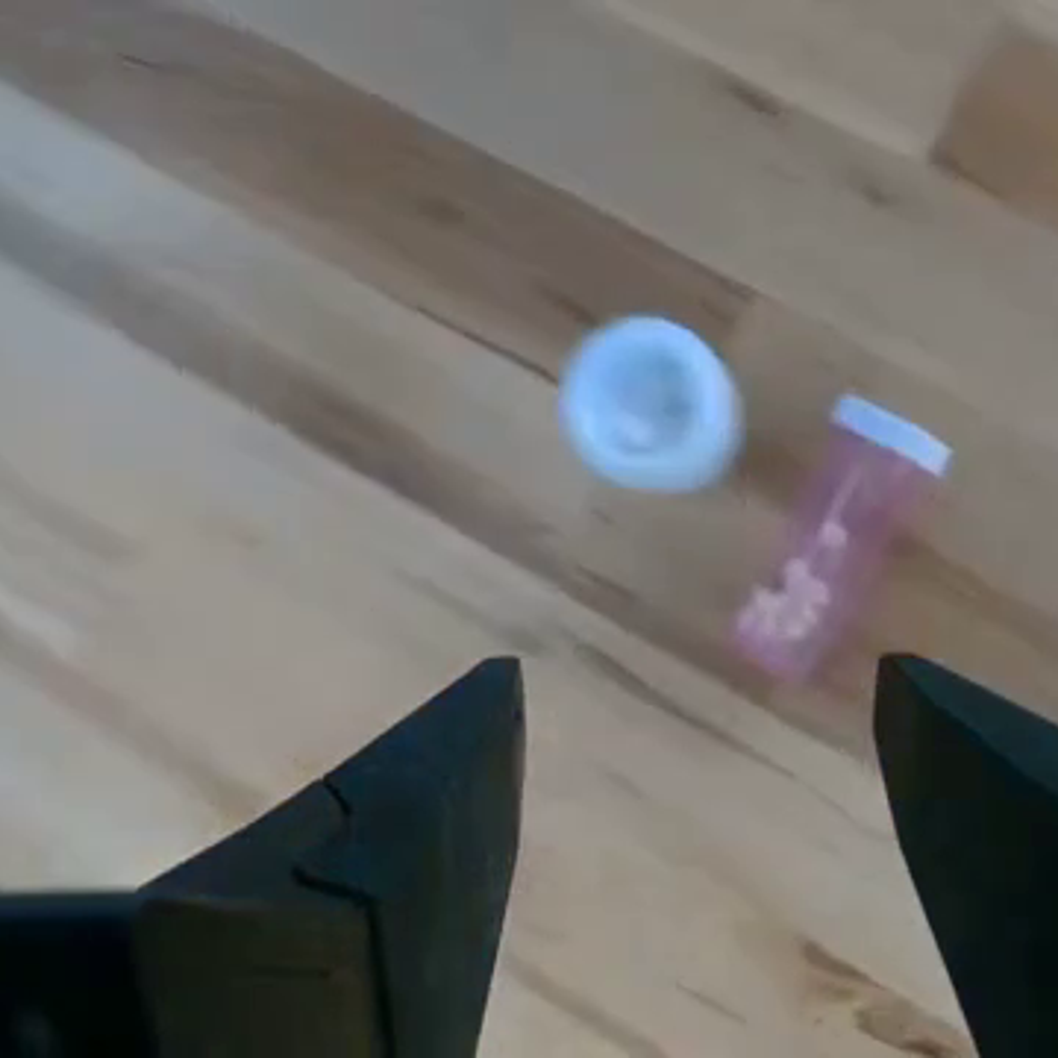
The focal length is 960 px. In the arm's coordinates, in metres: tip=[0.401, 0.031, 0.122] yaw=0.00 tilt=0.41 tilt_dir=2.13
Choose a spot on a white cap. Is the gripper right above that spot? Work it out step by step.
White cap: pixel (648, 392)
Going straight down, the gripper lands at: (783, 600)
Error right in the picture: about -0.021 m
Error up in the picture: about 0.043 m
Picture right, in the arm's axes = (cos(yaw), sin(yaw)) = (cos(0.00), sin(0.00)) = (1.000, 0.000)
Picture up, in the arm's axes = (-sin(yaw), cos(yaw)) = (0.000, 1.000)
Move = error right * picture right + error up * picture up = -0.021 * (1.000, 0.000) + 0.043 * (0.000, 1.000) = (-0.021, 0.043) m
Target = tip + move = (0.401, 0.031) + (-0.021, 0.043) = (0.380, 0.074) m
Length of the move = sqrt((-0.021)^2 + 0.043^2) = 0.048 m
Lined up (within 0.02 m)? 0.048 >= 0.02, so no
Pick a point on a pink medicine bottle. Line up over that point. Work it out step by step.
Pink medicine bottle: pixel (883, 465)
Going straight down, the gripper lands at: (783, 600)
Error right in the picture: about 0.023 m
Error up in the picture: about 0.033 m
Picture right, in the arm's axes = (cos(yaw), sin(yaw)) = (cos(0.00), sin(0.00)) = (1.000, 0.000)
Picture up, in the arm's axes = (-sin(yaw), cos(yaw)) = (0.000, 1.000)
Move = error right * picture right + error up * picture up = 0.023 * (1.000, 0.000) + 0.033 * (0.000, 1.000) = (0.023, 0.033) m
Target = tip + move = (0.401, 0.031) + (0.023, 0.033) = (0.424, 0.064) m
Length of the move = sqrt(0.023^2 + 0.033^2) = 0.040 m
Lined up already (within 0.02 m)? 0.040 >= 0.02, so no
